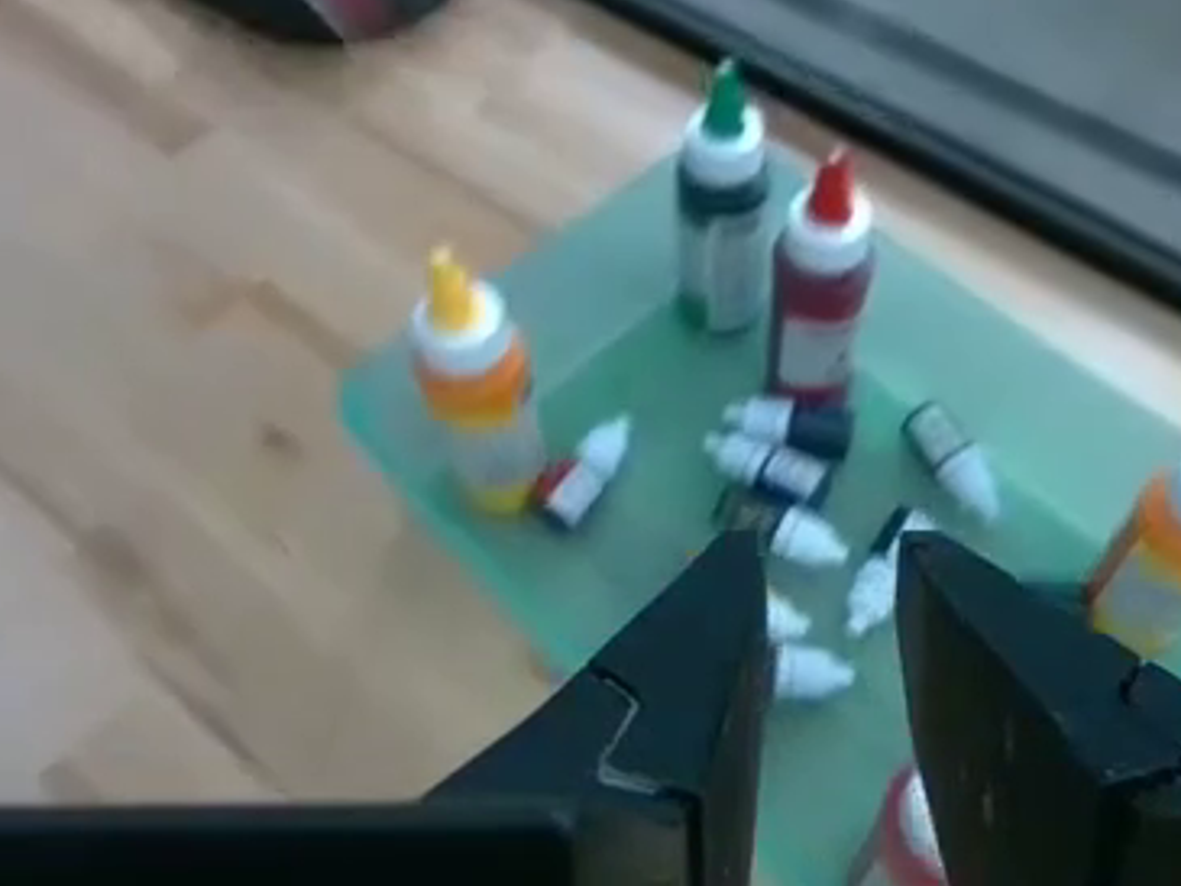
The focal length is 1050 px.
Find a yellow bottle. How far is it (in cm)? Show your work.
Pixel: (467, 337)
Endpoints: (426, 398), (524, 365)
Apparent span = √((524 - 426)² + (398 - 365)²) = 103 px
True span ≈ 3.2 cm
Depth = focal length × true span / apparent span = 1050 × 3.2 / 103 = 32.6 cm
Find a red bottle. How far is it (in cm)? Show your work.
Pixel: (826, 240)
Endpoints: (773, 273), (870, 279)
Apparent span = √((870 - 773)² + (279 - 273)²) = 97 px
True span ≈ 3.3 cm
Depth = focal length × true span / apparent span = 1050 × 3.3 / 97 = 35.7 cm
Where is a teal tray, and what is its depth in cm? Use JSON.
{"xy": [1075, 444], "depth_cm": 41.5}
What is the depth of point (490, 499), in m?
0.376
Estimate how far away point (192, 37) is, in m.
0.541
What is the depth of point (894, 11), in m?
2.012
